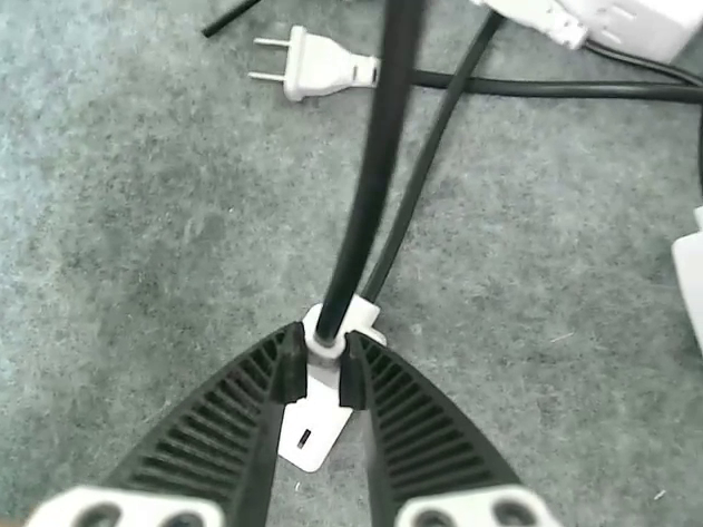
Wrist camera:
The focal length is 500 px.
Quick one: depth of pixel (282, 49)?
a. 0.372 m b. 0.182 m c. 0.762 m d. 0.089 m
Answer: b
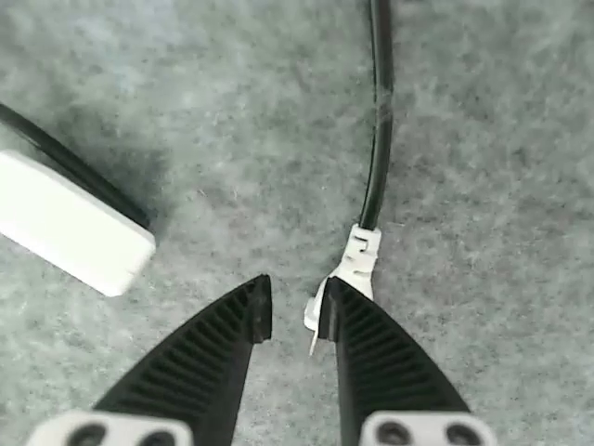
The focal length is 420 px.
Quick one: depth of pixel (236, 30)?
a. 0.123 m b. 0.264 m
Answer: a
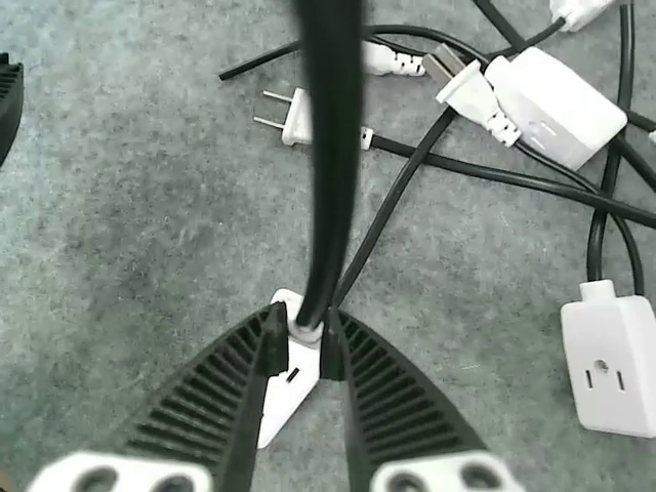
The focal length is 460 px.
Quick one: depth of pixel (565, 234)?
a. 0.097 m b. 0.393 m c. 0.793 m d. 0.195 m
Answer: d
